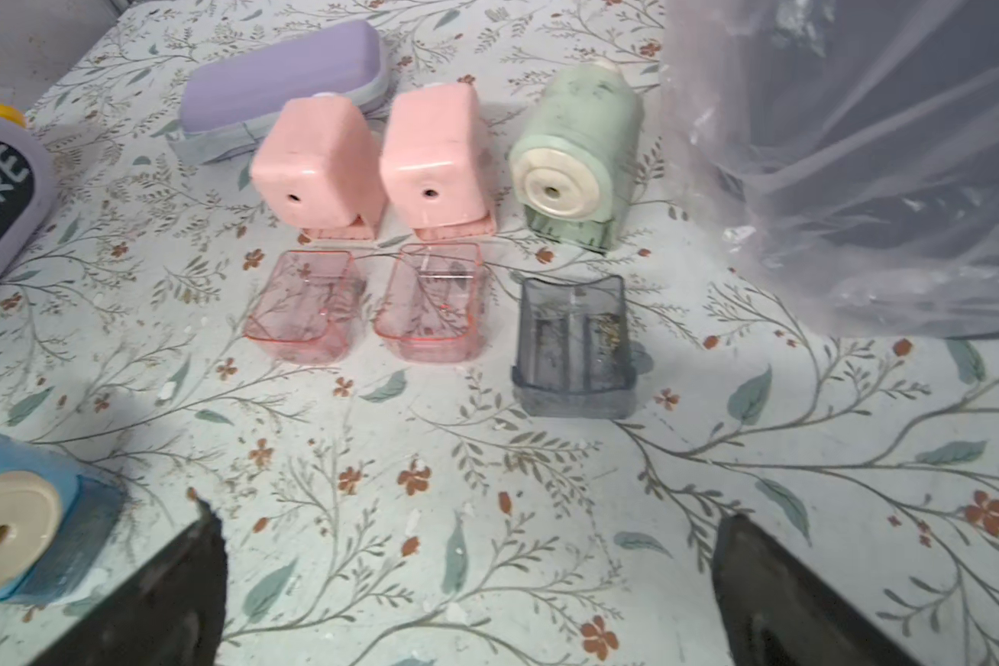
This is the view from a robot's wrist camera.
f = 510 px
For the jaws to reach the green sharpener near 577,160, they need to travel 1.8 inches to the right, 0.8 inches up and 7.0 inches forward.
The range from the camera to the grey tray near 573,343 is 11.2 inches.
Relative to the end effector, the grey tray near 573,343 falls on the right.
